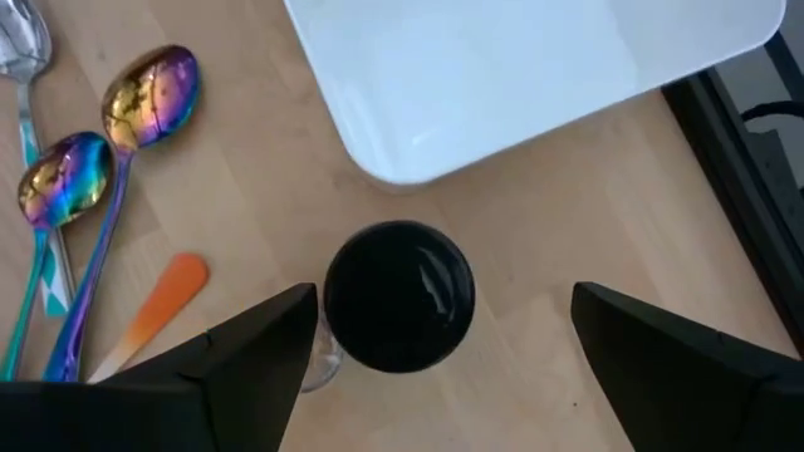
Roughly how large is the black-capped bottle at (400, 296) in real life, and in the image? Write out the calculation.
Actual size ≈ 4.4 cm
Opposite edges: (323, 296), (475, 296)
Apparent size = 475 - 323 = 152 px
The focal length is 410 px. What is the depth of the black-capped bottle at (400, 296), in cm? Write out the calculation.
Distance from the camera = focal length × actual size / apparent size = 410 × 4.4 / 152 = 11.9 cm
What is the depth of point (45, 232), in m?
0.201
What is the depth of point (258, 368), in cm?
7.4
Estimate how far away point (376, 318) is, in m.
0.114
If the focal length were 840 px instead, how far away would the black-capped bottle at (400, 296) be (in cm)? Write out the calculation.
Distance from the camera = focal length × actual size / apparent size = 840 × 4.4 / 152 = 24.3 cm
